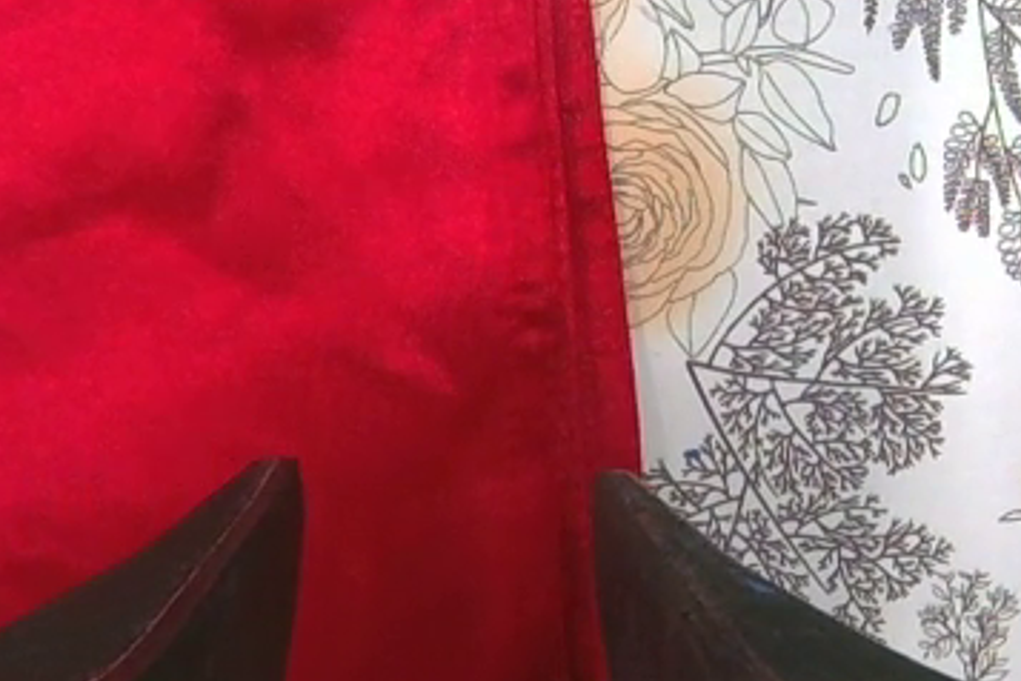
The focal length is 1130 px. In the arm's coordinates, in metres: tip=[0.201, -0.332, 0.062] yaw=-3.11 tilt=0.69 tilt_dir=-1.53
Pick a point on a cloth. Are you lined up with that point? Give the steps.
Cloth: pixel (78, 61)
Going straight down, the gripper lands at: (445, 420)
Error right in the picture ≈ -0.058 m
Error up in the picture ≈ 0.059 m
Picture right, in the arm's axes = (cos(yaw), sin(yaw)) = (cos(-3.11), sin(-3.11)) = (-1.000, -0.032)
Picture up, in the arm's axes = (-sin(yaw), cos(yaw)) = (0.032, -1.000)
Move = error right × picture right + error up × picture up = -0.058 × (-1.000, -0.032) + 0.059 × (0.032, -1.000) = (0.060, -0.057) m
Target = tip + move = (0.201, -0.332) + (0.060, -0.057) = (0.261, -0.389) m
Length of the move = √(0.060² + (-0.057)²) = 0.083 m
Lined up (within 0.02 m)? 0.083 ≥ 0.02, so no
